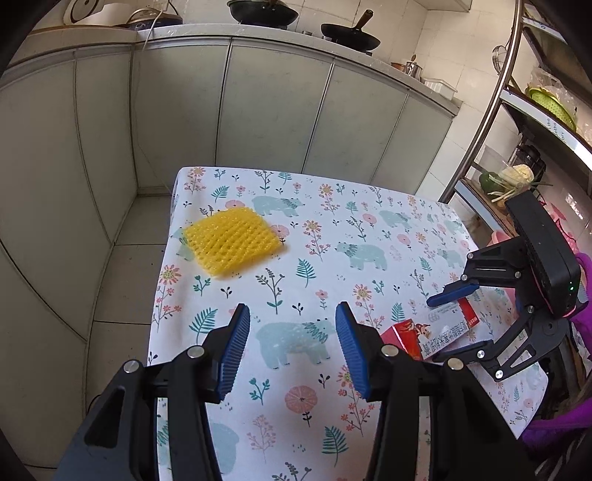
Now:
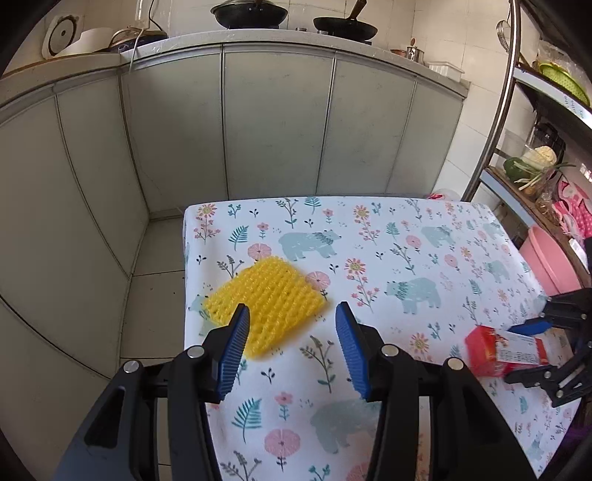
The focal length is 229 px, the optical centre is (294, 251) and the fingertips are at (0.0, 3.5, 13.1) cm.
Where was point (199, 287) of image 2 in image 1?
[182, 222]
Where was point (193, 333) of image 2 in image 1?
[171, 254]
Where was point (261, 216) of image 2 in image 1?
[241, 181]
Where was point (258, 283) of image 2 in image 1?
[229, 220]
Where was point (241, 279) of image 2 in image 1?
[216, 216]
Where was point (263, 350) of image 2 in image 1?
[225, 271]
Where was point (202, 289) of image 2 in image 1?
[184, 224]
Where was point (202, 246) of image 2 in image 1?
[189, 195]
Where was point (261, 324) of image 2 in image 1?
[227, 249]
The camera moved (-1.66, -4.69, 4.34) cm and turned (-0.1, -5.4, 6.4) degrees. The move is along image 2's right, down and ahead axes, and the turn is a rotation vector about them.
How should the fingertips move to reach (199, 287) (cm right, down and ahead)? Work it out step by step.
Same point in image 1: (182, 222)
Lens distortion: too large to triangulate
Depth by eye ≈ 17.4 cm
Right of the camera ≈ -7.7 cm
Down from the camera ≈ 2.9 cm
From the fingertips = (right, down, depth) - fingertips = (-7.7, 2.9, 17.4) - (0.0, 3.5, 13.1) = (-7.7, -0.6, 4.3) cm
Is that point where the fingertips would close? no
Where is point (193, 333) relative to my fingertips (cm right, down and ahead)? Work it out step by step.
Same point in image 1: (171, 254)
Lens distortion: too large to triangulate
Depth by eye ≈ 14.7 cm
Right of the camera ≈ -7.3 cm
Down from the camera ≈ 5.9 cm
From the fingertips = (right, down, depth) - fingertips = (-7.3, 5.9, 14.7) - (0.0, 3.5, 13.1) = (-7.3, 2.4, 1.6) cm
Is that point where the fingertips would close? no
